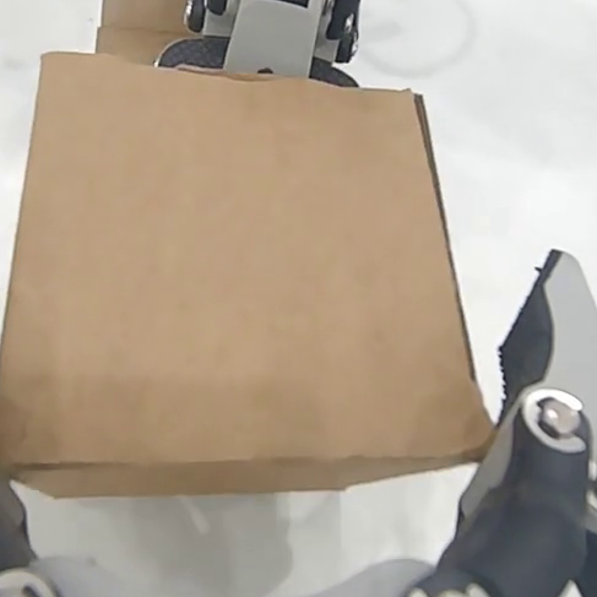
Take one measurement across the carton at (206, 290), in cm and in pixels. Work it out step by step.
Physical size: about 8.0 cm
Opposite edges: (12, 266), (465, 324)
Size in the image = sqrt((465 - 12)^2 + (324 - 266)^2) = 457 px
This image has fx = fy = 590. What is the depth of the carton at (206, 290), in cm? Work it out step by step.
Distance from the camera = focal length * physical size / size in the image = 590 * 8.0 / 457 = 10.3 cm
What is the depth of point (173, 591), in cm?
14.8
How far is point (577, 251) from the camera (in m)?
0.218
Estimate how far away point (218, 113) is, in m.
0.118
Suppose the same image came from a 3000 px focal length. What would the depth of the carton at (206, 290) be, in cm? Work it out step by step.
Distance from the camera = focal length * physical size / size in the image = 3000 * 8.0 / 457 = 52.5 cm
